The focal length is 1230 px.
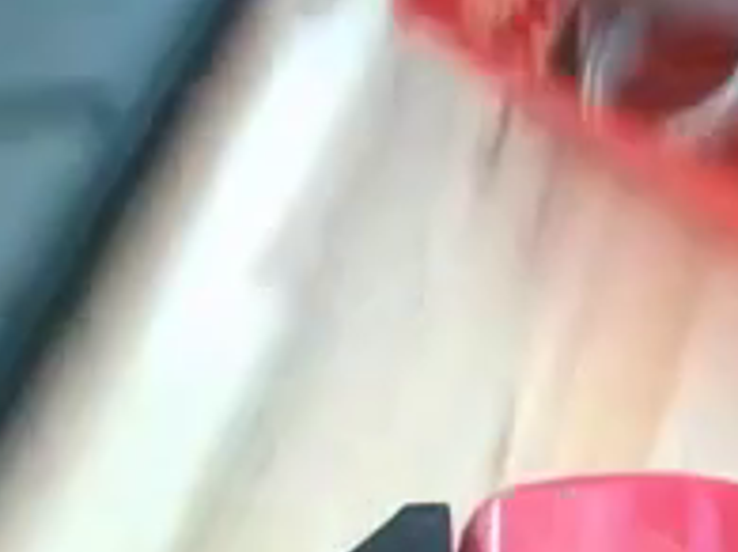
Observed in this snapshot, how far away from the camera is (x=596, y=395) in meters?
0.286

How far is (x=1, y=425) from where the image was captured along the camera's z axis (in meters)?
0.409

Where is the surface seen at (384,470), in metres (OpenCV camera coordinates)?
(0.005, 0.050, 0.310)

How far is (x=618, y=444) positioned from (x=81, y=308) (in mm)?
220

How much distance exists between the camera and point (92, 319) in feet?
1.391

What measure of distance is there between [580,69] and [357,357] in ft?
0.323

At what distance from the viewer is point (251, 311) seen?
1.243 feet

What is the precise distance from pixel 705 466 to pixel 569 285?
2.75 inches

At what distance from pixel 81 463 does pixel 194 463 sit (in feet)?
0.157

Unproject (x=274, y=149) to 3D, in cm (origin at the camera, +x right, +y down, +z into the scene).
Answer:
(-3.0, -4.2, 42.5)

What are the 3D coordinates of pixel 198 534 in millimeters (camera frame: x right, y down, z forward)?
(-45, 70, 334)

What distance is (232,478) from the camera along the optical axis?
13.37 inches

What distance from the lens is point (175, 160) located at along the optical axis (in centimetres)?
45.4

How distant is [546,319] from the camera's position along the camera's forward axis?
1.013 feet

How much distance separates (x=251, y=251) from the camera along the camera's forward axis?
0.398 m

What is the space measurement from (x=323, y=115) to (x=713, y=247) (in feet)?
0.555

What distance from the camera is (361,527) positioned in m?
0.303
